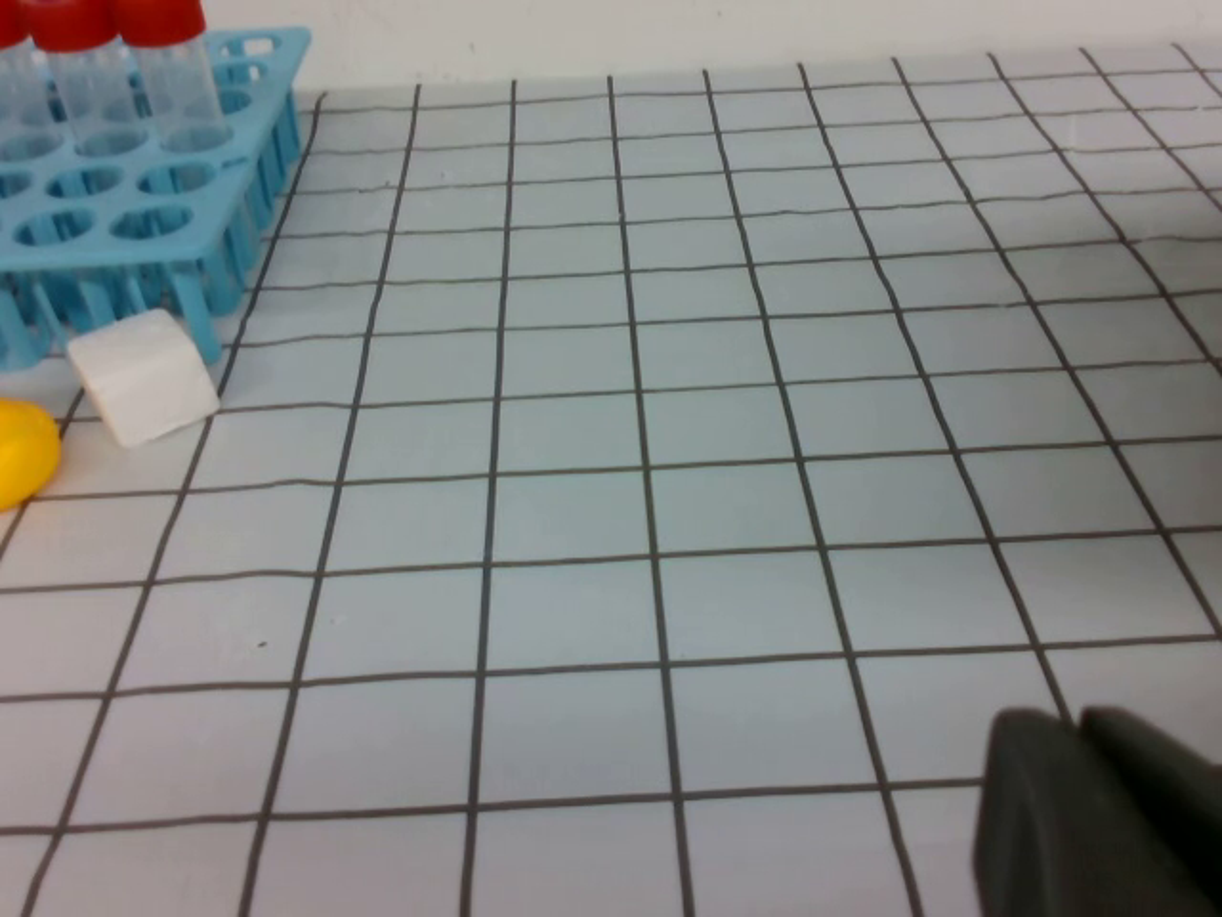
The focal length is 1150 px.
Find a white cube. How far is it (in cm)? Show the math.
Position in the image: (142, 371)
Edges: (120, 321), (166, 432)
Span in the image = sqrt((166 - 120)^2 + (432 - 321)^2) = 120 px
Actual span ≈ 3.7 cm
Depth = focal length * actual span / span in the image = 1150 * 3.7 / 120 = 35.5 cm
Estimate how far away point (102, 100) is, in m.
0.390
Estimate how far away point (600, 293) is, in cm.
42.6
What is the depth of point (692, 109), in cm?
53.4
